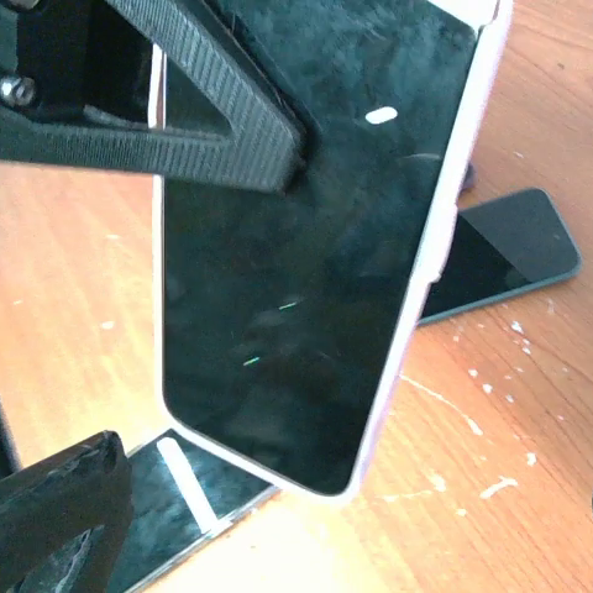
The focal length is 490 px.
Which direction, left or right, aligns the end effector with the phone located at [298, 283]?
Easy: left.
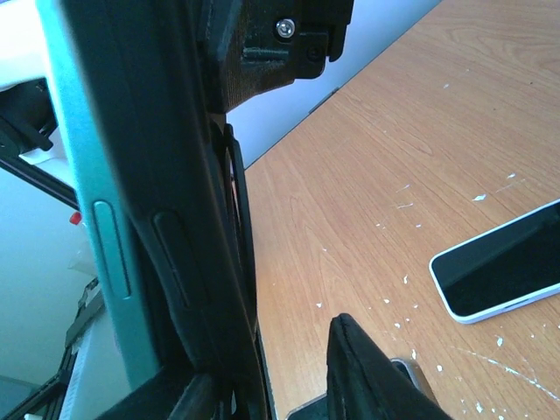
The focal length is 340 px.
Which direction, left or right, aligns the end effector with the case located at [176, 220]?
Easy: left.
